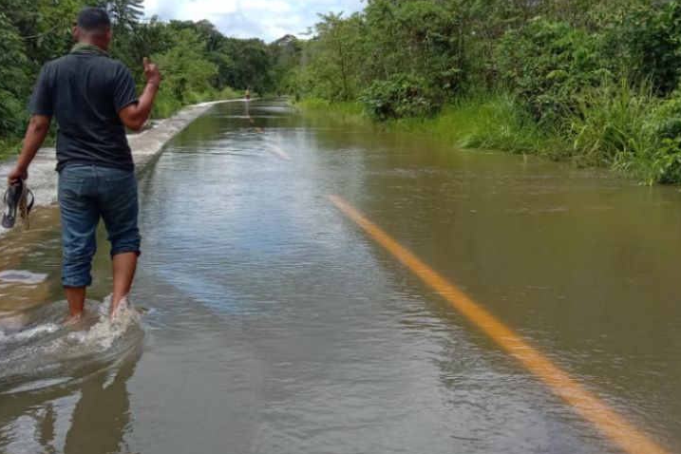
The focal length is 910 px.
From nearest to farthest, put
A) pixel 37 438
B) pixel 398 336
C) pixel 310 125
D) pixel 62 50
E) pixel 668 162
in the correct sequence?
pixel 37 438 < pixel 398 336 < pixel 668 162 < pixel 62 50 < pixel 310 125

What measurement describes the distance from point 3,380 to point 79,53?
1948 mm

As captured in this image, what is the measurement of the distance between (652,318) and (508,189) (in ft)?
20.4

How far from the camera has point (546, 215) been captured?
31.1 feet

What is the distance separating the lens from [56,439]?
361cm

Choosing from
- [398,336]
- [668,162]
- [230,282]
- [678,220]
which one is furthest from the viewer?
[668,162]

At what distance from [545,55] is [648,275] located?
12012mm

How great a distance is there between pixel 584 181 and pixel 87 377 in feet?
30.6

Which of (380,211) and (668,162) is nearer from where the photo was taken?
(380,211)

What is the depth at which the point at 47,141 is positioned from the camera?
1954cm

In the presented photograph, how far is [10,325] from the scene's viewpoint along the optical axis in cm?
525

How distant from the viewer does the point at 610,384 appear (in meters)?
4.32

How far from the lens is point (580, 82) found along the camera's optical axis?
16775mm

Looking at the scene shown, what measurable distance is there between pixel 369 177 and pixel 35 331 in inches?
335

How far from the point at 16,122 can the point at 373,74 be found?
61.9 feet

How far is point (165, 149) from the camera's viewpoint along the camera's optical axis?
1911cm

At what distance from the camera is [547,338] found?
16.6ft

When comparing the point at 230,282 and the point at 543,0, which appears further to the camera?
the point at 543,0

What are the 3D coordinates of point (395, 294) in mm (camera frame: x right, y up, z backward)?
(364, -451, -6060)

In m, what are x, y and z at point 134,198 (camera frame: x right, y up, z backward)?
(-1.24, 0.17, -5.39)

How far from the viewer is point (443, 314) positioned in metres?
5.57

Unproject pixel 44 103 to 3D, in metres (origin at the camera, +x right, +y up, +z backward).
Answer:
(-1.73, 0.72, -5.20)

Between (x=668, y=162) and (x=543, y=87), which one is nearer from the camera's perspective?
(x=668, y=162)
